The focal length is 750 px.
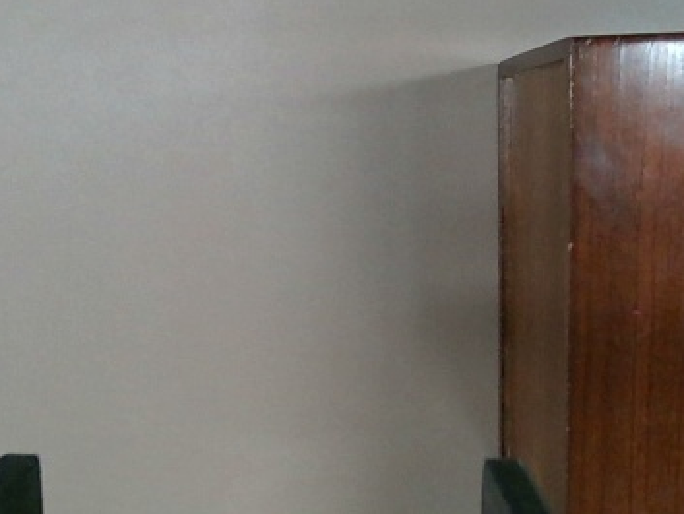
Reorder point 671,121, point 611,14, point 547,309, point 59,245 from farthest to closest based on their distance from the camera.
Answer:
1. point 59,245
2. point 611,14
3. point 547,309
4. point 671,121

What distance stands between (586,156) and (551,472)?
0.201 meters

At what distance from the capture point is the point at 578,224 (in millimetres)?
415

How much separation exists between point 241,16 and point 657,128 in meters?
0.345

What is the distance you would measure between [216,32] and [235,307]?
9.15 inches

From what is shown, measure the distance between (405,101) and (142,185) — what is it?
232 mm

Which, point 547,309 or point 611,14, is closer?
point 547,309

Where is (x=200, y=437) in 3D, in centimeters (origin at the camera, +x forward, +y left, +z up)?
(67.0, 12.6, -15.9)

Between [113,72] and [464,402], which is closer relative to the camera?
[113,72]

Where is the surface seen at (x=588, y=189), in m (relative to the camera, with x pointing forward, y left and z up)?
(0.411, -0.133, 0.037)

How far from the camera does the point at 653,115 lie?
403mm

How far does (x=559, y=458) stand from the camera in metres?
0.461

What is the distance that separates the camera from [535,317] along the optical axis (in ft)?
1.651

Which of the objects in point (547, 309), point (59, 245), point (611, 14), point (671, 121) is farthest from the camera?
point (59, 245)

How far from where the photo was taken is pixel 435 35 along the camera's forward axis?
0.602m

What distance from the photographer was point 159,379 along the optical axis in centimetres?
66.1

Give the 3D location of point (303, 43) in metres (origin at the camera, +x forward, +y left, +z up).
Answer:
(0.606, 0.032, 0.175)

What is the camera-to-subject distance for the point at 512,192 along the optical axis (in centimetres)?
57.0

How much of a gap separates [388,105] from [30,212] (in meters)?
0.321

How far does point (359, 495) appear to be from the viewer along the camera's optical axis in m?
0.676

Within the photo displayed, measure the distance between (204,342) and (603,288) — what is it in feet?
1.167

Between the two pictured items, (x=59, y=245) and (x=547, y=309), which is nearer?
(x=547, y=309)

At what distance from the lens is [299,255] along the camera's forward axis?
2.092 feet
